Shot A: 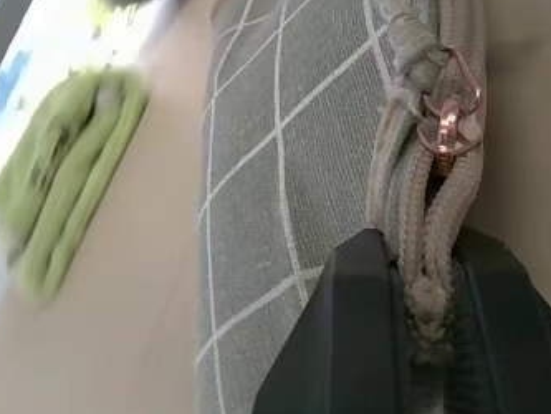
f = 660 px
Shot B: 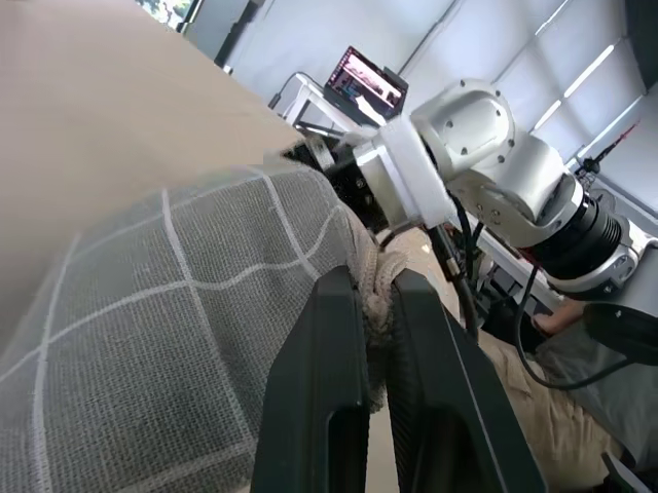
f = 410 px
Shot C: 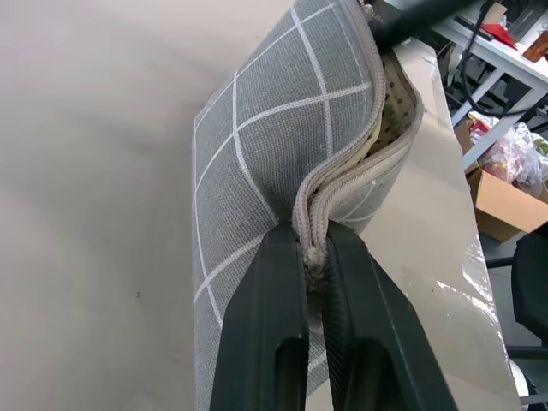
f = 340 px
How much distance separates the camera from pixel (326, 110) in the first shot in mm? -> 138 millimetres from the camera.
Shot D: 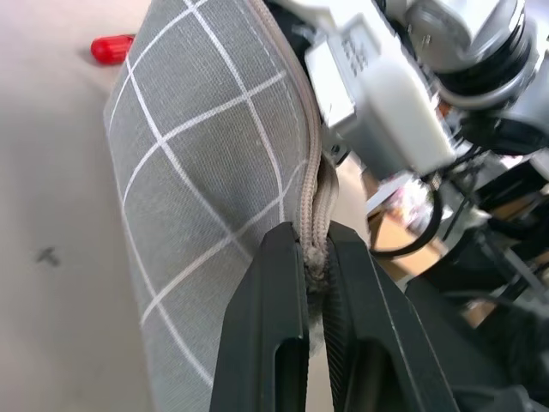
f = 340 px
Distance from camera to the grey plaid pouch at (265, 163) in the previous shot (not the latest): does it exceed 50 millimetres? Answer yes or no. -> yes
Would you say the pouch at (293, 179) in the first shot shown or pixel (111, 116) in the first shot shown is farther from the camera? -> Farther: pixel (111, 116) in the first shot shown
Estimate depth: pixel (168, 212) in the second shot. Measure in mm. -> 128 millimetres.
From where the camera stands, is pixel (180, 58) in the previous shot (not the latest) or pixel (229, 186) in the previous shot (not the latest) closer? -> That would be pixel (229, 186) in the previous shot (not the latest).
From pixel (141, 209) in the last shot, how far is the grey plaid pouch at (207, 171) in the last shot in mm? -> About 33 millimetres, straight-line.
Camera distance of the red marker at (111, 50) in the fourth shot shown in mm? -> The red marker at (111, 50) in the fourth shot shown sits about 241 millimetres away.
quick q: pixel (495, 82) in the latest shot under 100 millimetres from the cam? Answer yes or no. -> no
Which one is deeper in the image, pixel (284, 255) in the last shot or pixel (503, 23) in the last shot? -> Probably pixel (503, 23) in the last shot.
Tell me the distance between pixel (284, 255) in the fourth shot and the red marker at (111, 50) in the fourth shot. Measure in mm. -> The distance is about 239 millimetres.
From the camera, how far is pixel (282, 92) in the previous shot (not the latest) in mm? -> Estimated at 121 millimetres.
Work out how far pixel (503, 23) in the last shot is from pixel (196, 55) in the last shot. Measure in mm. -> The distance is about 177 millimetres.
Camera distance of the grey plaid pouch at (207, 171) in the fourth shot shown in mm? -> About 109 millimetres.
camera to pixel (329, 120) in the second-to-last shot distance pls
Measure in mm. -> About 110 millimetres from the camera.
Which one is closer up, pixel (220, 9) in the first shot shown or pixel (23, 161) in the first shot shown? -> Pixel (220, 9) in the first shot shown, I think.
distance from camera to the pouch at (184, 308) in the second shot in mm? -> Roughly 103 millimetres from the viewpoint.
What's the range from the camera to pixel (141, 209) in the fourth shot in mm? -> I'd estimate 124 millimetres.
